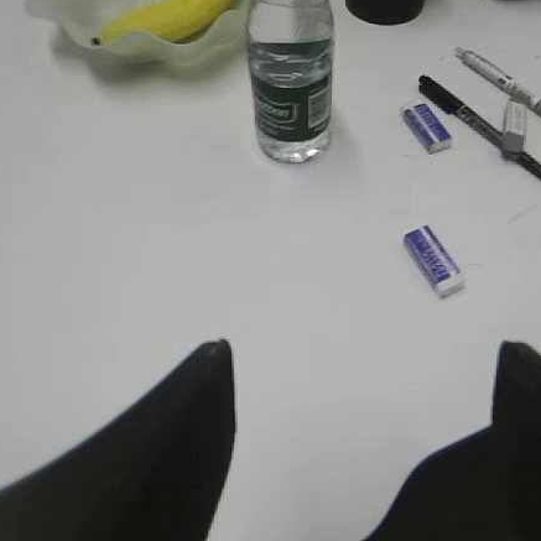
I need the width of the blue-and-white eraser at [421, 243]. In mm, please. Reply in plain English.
The blue-and-white eraser at [421, 243] has a width of 21 mm.
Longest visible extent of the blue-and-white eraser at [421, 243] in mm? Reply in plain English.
The physical length of the blue-and-white eraser at [421, 243] comes to roughly 50 mm.
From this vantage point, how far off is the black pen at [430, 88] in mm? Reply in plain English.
The distance from the camera to the black pen at [430, 88] comes out to 509 mm.
